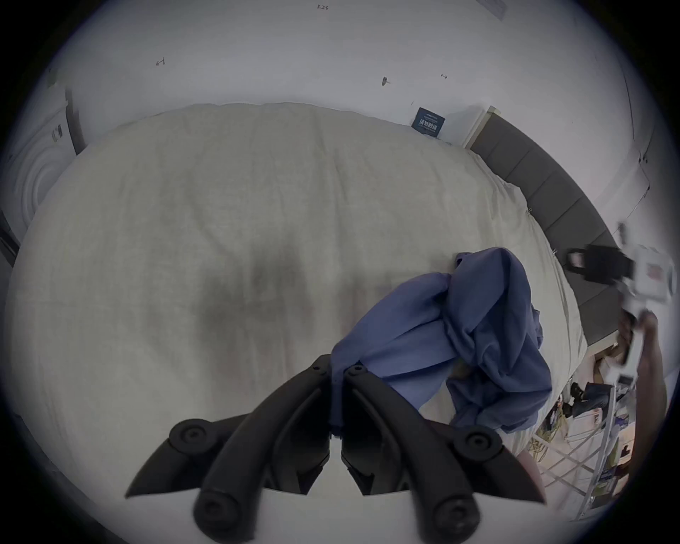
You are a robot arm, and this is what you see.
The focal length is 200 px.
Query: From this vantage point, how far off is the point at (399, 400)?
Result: 6.5 centimetres
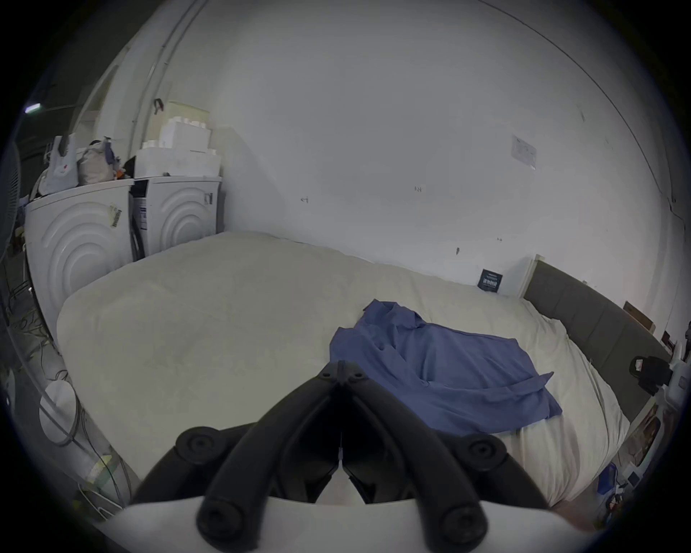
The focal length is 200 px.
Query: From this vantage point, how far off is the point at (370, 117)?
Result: 93.1 centimetres
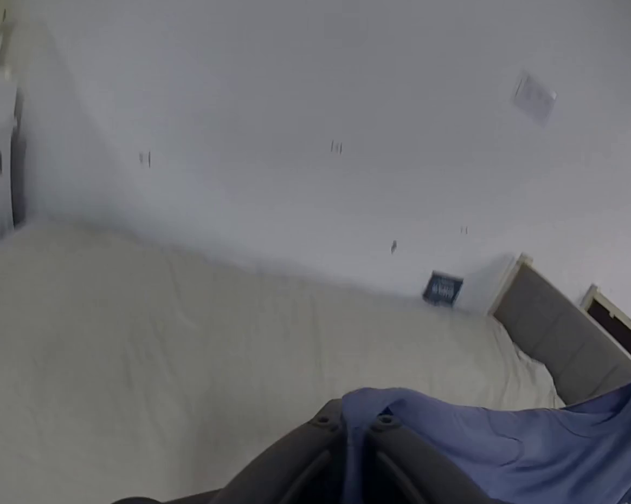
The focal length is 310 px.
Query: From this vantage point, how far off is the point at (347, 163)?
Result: 102.5 centimetres
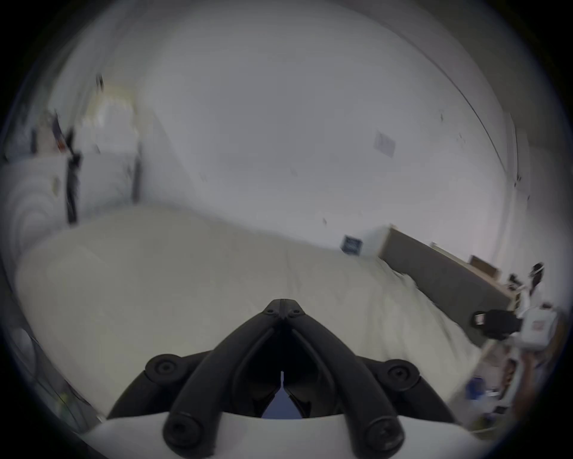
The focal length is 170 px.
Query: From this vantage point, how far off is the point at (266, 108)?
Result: 100.4 centimetres
